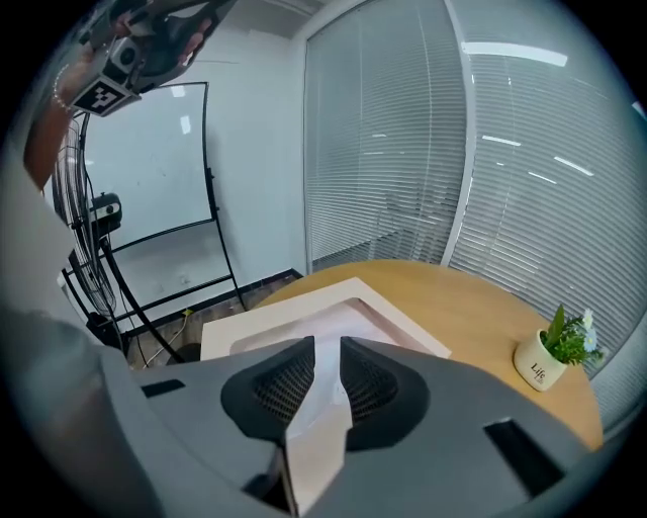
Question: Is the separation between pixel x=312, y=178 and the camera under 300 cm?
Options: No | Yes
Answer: Yes

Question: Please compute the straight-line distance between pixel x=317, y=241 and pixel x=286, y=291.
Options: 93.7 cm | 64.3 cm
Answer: 93.7 cm

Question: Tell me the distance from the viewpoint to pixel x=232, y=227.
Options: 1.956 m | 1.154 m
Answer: 1.154 m

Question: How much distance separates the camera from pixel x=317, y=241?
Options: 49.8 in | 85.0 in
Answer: 49.8 in

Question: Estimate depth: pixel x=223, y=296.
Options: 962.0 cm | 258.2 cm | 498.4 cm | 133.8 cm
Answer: 133.8 cm

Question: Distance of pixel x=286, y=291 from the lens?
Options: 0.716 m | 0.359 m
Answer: 0.359 m

